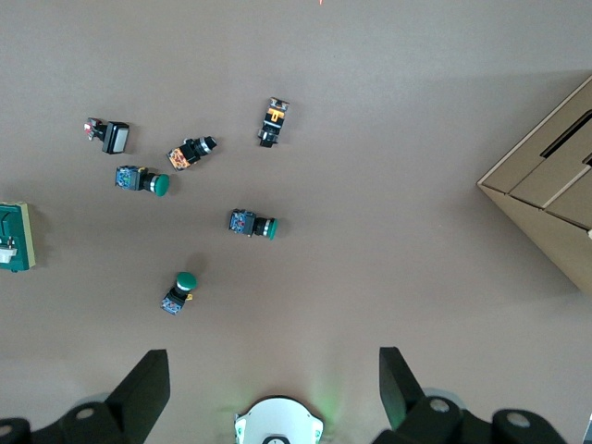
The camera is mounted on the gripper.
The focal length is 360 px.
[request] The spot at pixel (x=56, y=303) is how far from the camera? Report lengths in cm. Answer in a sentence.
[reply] In this image, the depth of the spot at pixel (x=56, y=303) is roughly 69.2 centimeters.
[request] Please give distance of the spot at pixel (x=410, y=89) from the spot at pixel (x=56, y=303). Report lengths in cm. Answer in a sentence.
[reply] Measured point to point, the spot at pixel (x=410, y=89) and the spot at pixel (x=56, y=303) are 75.6 centimeters apart.
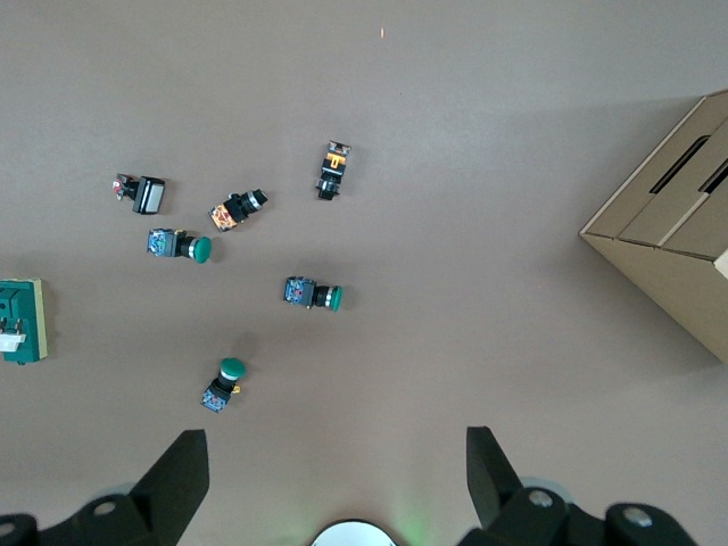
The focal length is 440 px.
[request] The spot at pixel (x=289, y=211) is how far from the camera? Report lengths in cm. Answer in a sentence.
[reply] In this image, the depth of the spot at pixel (x=289, y=211) is roughly 62.1 centimeters.
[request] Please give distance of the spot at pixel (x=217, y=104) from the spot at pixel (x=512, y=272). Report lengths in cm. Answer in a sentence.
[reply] Measured point to point, the spot at pixel (x=217, y=104) and the spot at pixel (x=512, y=272) are 47.4 centimeters apart.
